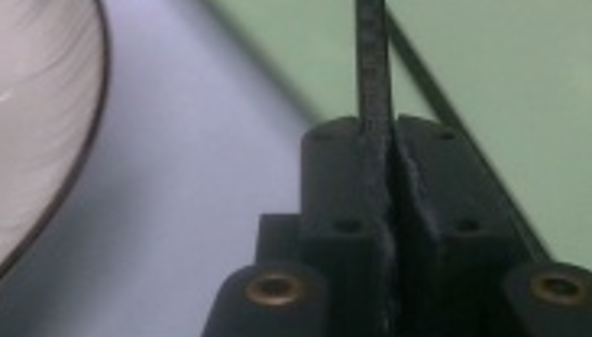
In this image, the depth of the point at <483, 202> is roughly 8.2 centimetres.
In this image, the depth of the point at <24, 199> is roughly 17.0 centimetres.
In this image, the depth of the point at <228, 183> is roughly 20.1 centimetres.
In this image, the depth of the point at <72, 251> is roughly 18.3 centimetres.
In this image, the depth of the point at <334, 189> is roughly 8.6 centimetres.
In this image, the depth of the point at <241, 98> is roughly 21.9 centimetres.
